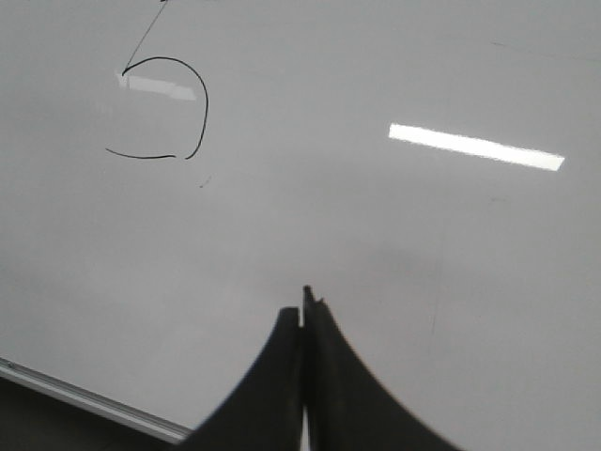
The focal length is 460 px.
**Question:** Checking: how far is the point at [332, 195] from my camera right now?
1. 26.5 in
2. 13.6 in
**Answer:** 2.

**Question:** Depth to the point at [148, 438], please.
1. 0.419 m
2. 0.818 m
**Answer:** 1.

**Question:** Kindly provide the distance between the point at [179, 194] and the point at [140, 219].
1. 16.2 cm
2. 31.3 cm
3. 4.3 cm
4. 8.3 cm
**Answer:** 3.

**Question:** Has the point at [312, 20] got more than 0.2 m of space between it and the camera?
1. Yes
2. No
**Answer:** 1.

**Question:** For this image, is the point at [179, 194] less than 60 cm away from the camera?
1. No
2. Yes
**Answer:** 2.

